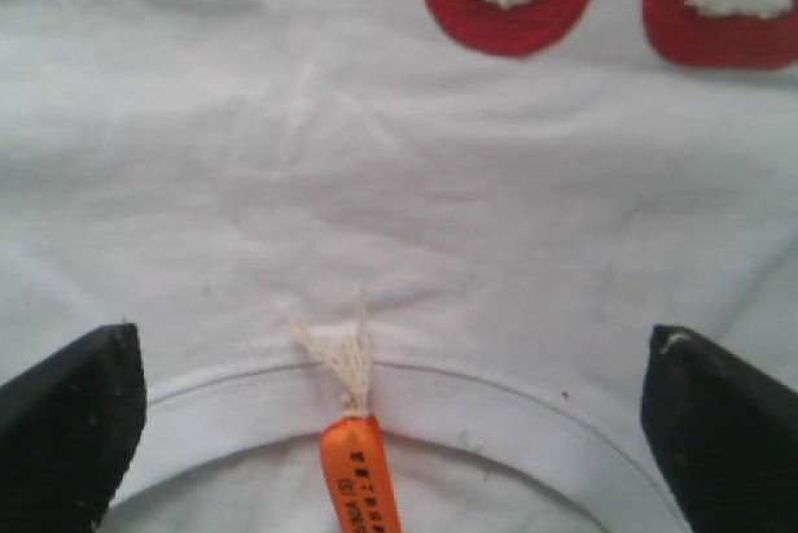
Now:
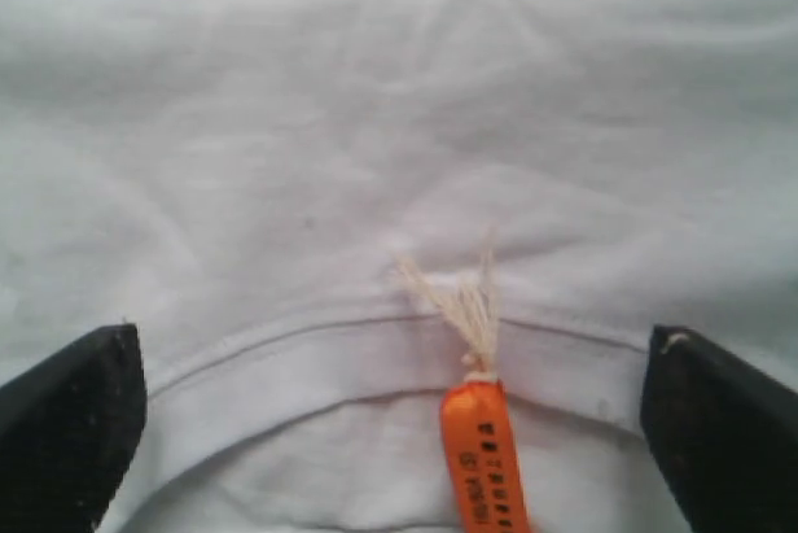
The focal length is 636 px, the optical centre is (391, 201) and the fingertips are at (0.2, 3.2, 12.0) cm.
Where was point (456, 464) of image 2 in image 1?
[335, 489]
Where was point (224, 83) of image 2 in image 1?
[128, 175]
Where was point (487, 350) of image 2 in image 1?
[360, 389]
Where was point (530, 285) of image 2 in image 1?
[398, 332]
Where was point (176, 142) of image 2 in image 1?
[87, 224]
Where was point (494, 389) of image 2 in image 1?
[364, 423]
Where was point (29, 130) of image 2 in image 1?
out of view
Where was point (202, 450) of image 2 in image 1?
[124, 492]
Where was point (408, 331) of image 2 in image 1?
[298, 378]
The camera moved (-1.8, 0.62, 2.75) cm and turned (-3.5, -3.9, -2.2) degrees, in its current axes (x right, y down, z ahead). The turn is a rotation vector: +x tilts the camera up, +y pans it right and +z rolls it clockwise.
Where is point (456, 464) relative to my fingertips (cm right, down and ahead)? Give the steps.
In image 1: (335, 489)
Lens distortion: small
With the camera's turn undone = (335, 489) rotated by (3.5, 3.9, 2.2) degrees = (369, 441)
Shift in x = 369 - 456 = -87 px
Pixels from centre = 369 - 391 = -22 px
Depth = (focal length * move right - pixels from centre * move ahead) / shift = (636 * (-1.8) - (-22) * 2.75) / (-87) = (-1144.8 - (-60.5)) / (-87) = -1084.3 / (-87) = 12.5 cm
Right of the camera = (x - centre x) * depth / focal length = (456 - 391) * 12.5 / 636 = 1.3 cm
Down from the camera = (y - centre y) * depth / focal length = (464 - 201) * 12.5 / 636 = 5.2 cm
Offset = (right, down, depth) - fingertips = (1.3, 5.2, 12.5) - (0.2, 3.2, 12.0) = (1.1, 2.0, 0.5) cm
Would the fingertips close on that exact spot? no
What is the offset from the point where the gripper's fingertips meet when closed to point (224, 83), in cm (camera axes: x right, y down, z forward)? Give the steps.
In image 1: (128, 175)
Lens distortion: small
With the camera's turn undone = (128, 175) rotated by (3.5, 3.9, 2.2) degrees = (178, 128)
Shift in x = 178 - 224 = -46 px
Pixels from centre = 178 - 391 = -213 px
Depth = (focal length * move right - pixels from centre * move ahead) / shift = (636 * (-1.8) - (-213) * 2.75) / (-46) = (-1144.8 - (-585.75)) / (-46) = -559.05 / (-46) = 12.2 cm
Right of the camera = (x - centre x) * depth / focal length = (224 - 391) * 12.2 / 636 = -3.2 cm
Down from the camera = (y - centre y) * depth / focal length = (83 - 201) * 12.2 / 636 = -2.3 cm
Offset = (right, down, depth) - fingertips = (-3.2, -2.3, 12.2) - (0.2, 3.2, 12.0) = (-3.4, -5.5, 0.2) cm
Would the fingertips close on that exact spot? no
